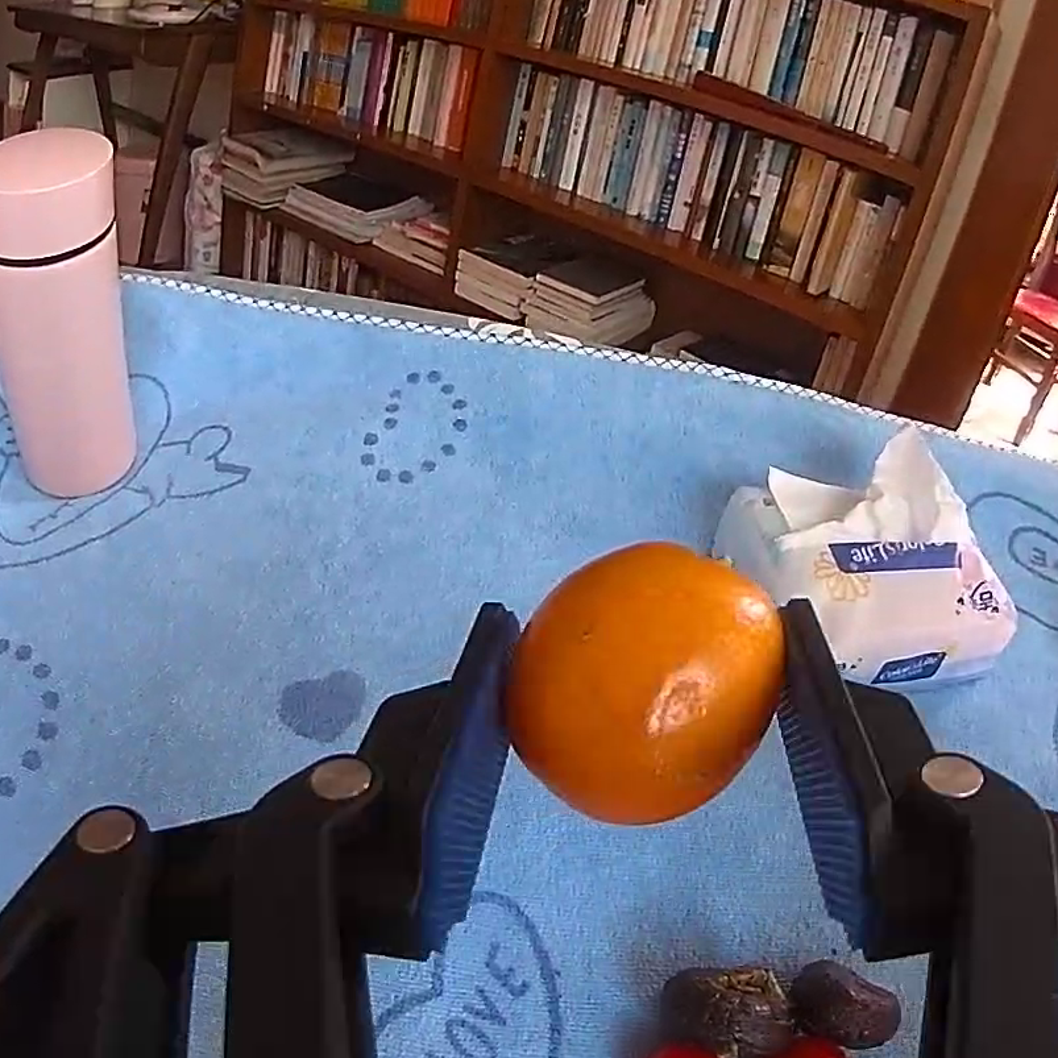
The span of the orange located at x=650, y=667 from edge to edge is 1.4 inches.
Of the orange located at x=650, y=667 and the blue cloth located at x=94, y=643, the one nearer the lens is the orange.
The camera depth at the white tissue pack located at x=913, y=608 is 12.8 inches.
